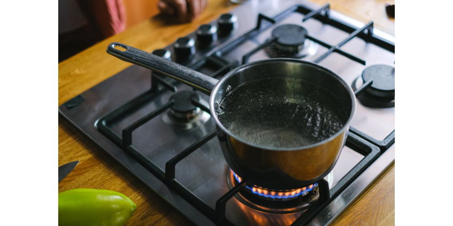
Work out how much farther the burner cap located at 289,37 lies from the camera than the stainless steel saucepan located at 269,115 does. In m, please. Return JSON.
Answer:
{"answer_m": 0.196}
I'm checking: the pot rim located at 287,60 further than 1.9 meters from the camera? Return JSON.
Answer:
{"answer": false}
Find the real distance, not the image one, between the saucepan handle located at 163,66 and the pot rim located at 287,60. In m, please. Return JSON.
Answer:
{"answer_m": 0.148}
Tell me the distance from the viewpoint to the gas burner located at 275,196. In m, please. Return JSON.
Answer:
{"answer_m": 0.783}
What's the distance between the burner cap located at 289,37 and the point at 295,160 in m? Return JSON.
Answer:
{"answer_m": 0.357}
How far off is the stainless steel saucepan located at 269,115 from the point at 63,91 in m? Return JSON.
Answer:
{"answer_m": 0.334}
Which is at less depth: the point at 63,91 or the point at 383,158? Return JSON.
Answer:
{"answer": "point at 383,158"}
